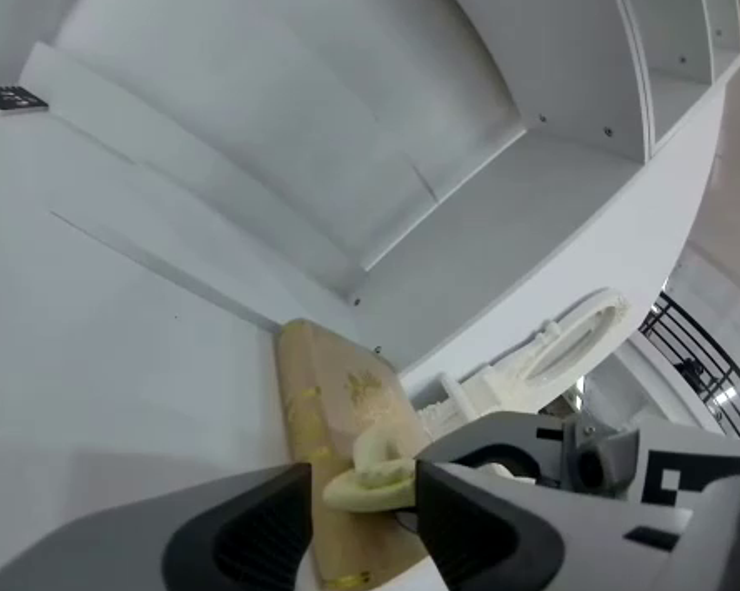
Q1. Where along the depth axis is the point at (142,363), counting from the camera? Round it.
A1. 12 cm.

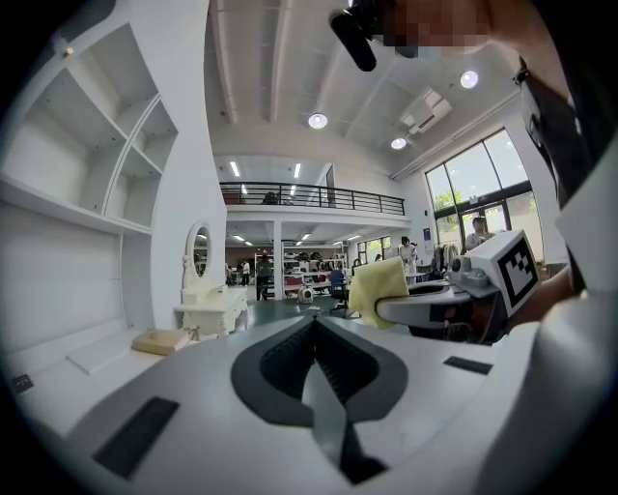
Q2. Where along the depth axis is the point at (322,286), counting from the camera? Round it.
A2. 476 cm.

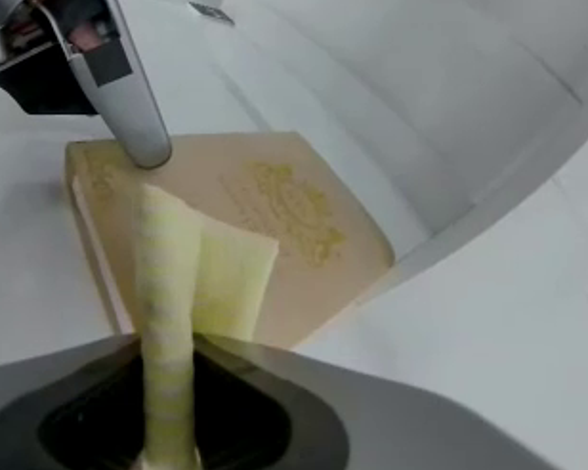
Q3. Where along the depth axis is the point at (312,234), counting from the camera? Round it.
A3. 21 cm.

